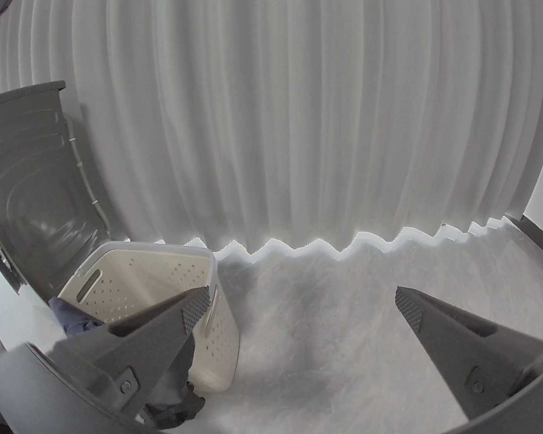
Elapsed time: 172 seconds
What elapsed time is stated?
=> 172 seconds
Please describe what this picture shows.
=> Two gripper jaws are seen in front of a pale perforated basket with dark fabric beside it, next to a grey object and a pale pleated curtain.
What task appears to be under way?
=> Handling laundry
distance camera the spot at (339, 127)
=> It's roughly 60 cm from the lens.
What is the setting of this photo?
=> The scene is a pale, lightly textured surface in front of a hanging pleated curtain.
